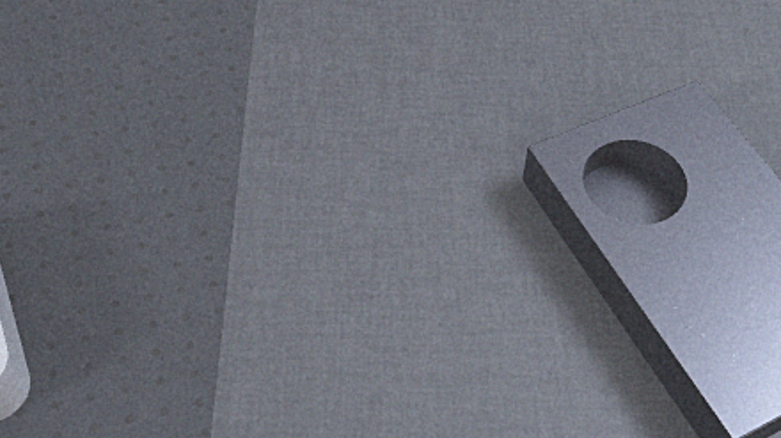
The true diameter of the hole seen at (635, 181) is 3cm.
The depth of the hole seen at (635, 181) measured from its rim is 1cm.
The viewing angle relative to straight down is 35°.
